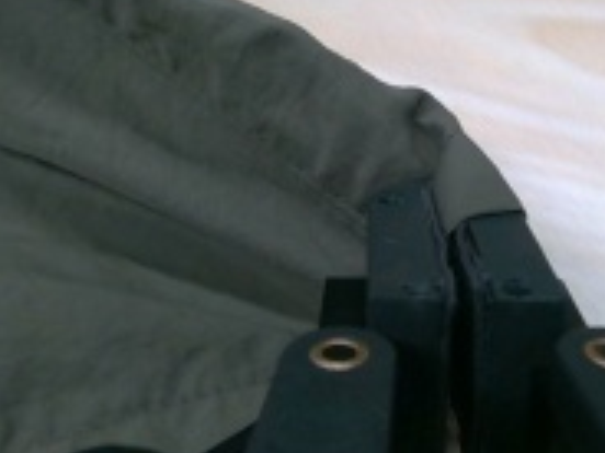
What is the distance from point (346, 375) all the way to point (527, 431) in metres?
0.024

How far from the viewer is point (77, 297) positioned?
16.1 cm

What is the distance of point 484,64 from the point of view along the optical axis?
0.171 metres

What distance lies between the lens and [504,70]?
17.0 cm

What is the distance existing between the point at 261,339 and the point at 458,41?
87 millimetres

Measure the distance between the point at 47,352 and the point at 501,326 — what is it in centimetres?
10.8

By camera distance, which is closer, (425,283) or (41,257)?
(425,283)

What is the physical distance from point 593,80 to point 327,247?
0.257ft

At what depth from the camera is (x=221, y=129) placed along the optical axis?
0.536ft

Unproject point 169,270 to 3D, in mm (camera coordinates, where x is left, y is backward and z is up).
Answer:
(30, -166, -10)

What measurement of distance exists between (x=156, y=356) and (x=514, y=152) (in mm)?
91

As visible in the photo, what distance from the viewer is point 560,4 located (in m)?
0.173

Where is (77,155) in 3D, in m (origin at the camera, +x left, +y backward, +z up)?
(0.052, -0.172, 0.017)

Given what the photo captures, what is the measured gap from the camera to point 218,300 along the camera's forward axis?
158 millimetres

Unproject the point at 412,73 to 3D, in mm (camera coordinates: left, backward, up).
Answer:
(-27, -173, 38)

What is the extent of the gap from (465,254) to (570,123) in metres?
0.094

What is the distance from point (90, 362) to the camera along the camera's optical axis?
0.501 ft

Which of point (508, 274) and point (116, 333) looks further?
point (116, 333)

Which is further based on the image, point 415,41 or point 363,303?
point 415,41

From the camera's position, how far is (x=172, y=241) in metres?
0.166

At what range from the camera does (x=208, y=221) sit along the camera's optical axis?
0.157 metres
